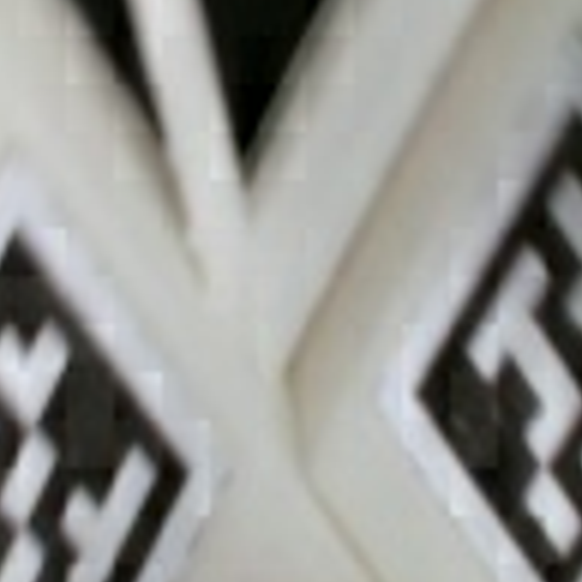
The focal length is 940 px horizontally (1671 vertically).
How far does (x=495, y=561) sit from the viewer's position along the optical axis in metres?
0.09

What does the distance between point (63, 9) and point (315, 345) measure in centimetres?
3.8

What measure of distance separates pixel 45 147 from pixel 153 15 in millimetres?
14

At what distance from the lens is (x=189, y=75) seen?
0.09 meters

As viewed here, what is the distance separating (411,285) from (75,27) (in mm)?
45

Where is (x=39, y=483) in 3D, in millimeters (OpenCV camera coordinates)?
(-24, 10, 88)

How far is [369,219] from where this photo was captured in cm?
9.5

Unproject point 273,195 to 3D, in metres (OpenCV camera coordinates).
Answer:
(-0.002, -0.005, 0.094)

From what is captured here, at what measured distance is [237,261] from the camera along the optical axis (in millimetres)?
95

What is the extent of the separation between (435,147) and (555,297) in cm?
1.4

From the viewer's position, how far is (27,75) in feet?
0.27

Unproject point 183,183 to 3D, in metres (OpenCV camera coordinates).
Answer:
(-0.011, -0.006, 0.093)

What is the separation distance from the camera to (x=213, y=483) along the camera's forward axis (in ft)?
0.29

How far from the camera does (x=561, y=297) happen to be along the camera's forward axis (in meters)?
0.09

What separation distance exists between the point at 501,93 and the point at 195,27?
0.03 m

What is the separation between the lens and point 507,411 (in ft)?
0.30

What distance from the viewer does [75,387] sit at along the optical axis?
87mm

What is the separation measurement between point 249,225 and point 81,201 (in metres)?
0.02
